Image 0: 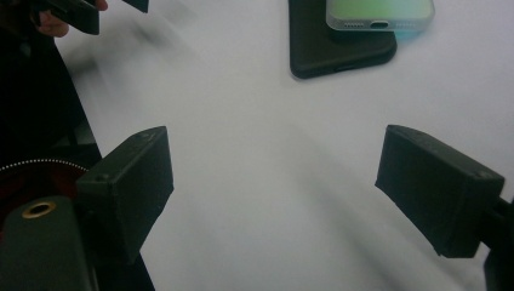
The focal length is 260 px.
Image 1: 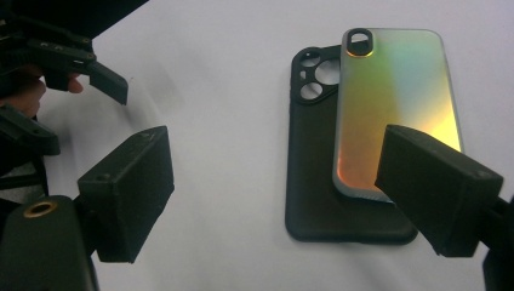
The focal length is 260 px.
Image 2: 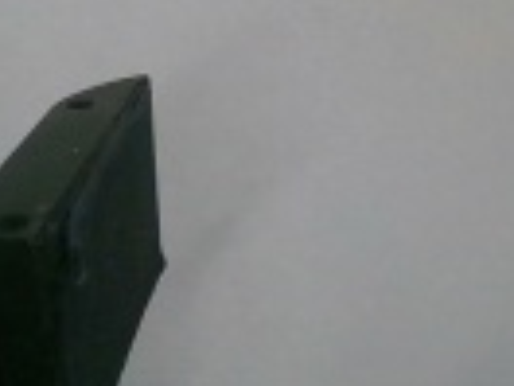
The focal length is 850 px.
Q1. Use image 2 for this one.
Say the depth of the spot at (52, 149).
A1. Approximately 8.8 centimeters.

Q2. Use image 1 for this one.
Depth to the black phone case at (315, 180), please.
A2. Approximately 17.5 centimeters.

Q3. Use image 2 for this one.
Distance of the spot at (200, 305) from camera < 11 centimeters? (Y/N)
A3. N.

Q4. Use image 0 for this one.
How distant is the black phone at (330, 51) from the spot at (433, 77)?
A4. Approximately 7.1 centimeters.

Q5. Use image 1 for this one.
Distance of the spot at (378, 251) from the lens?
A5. Approximately 15.3 centimeters.

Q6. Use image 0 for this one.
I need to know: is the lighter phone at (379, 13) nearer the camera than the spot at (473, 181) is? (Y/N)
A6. N.

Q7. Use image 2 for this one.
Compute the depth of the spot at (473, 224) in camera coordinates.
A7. Approximately 19.0 centimeters.

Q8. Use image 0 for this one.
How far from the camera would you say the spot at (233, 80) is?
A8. Approximately 23.6 centimeters.

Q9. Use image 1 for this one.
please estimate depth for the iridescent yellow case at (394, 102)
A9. Approximately 18.3 centimeters.

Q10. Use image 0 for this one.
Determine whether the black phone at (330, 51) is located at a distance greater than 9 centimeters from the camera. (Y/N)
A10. Y.

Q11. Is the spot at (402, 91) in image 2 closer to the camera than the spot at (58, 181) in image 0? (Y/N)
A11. Y.

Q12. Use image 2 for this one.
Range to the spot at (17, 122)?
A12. Approximately 16.1 centimeters.

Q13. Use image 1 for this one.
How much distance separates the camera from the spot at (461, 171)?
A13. Approximately 6.8 centimeters.

